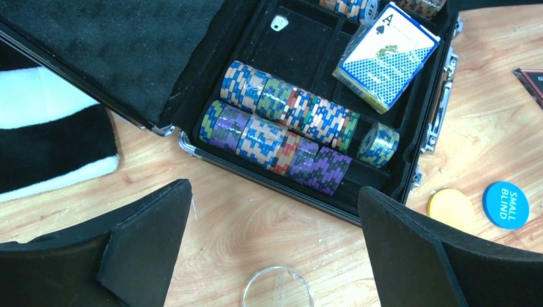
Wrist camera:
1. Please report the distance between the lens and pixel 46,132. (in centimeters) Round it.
Its depth is about 26 centimeters.
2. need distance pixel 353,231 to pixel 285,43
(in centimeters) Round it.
About 21 centimeters apart.
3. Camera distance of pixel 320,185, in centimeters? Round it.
I'd estimate 25 centimeters.
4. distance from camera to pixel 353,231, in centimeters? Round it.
About 28 centimeters.
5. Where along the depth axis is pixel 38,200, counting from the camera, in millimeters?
Roughly 259 millimeters.
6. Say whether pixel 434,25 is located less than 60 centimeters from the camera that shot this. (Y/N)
Y
